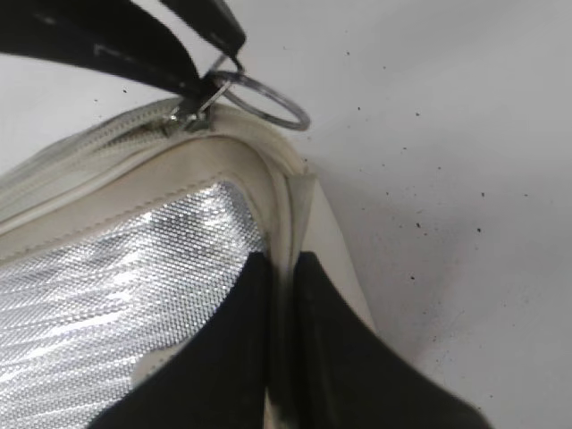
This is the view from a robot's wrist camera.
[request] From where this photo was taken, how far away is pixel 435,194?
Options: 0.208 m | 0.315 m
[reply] 0.208 m
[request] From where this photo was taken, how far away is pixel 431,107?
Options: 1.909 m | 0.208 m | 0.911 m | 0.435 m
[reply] 0.208 m
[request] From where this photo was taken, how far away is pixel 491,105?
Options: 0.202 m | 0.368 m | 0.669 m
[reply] 0.202 m
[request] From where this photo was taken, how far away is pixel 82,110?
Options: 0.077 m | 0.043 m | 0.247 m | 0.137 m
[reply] 0.247 m
